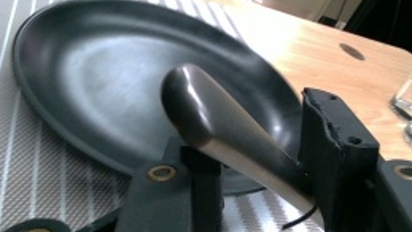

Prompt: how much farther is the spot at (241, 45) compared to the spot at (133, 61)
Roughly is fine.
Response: 5 cm

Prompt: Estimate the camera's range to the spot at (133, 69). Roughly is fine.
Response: 27 cm

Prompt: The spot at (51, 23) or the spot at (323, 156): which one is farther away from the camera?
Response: the spot at (51, 23)

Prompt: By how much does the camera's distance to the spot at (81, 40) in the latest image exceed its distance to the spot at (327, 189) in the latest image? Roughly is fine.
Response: 18 cm

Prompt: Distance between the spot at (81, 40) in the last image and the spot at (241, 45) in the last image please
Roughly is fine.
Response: 14 cm

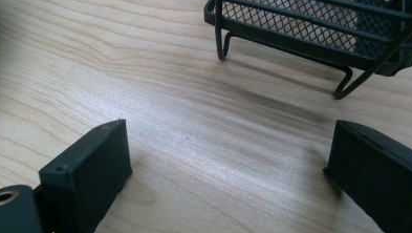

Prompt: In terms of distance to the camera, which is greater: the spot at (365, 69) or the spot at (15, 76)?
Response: the spot at (15, 76)

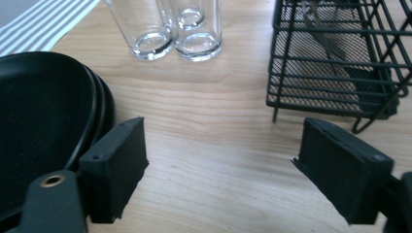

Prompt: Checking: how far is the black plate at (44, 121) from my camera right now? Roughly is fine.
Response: 19 cm

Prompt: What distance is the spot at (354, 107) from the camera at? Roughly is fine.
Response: 15 cm

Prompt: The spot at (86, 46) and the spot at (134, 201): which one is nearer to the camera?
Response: the spot at (134, 201)

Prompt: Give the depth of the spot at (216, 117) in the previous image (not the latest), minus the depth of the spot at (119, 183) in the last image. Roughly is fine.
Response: 4 cm

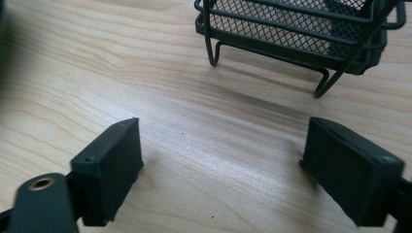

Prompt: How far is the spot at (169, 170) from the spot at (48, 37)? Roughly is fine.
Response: 14 cm

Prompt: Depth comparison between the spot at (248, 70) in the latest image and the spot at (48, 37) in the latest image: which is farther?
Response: the spot at (48, 37) in the latest image

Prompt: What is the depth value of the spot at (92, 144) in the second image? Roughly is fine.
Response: 7 cm

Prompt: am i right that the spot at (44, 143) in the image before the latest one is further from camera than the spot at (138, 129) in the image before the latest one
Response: yep

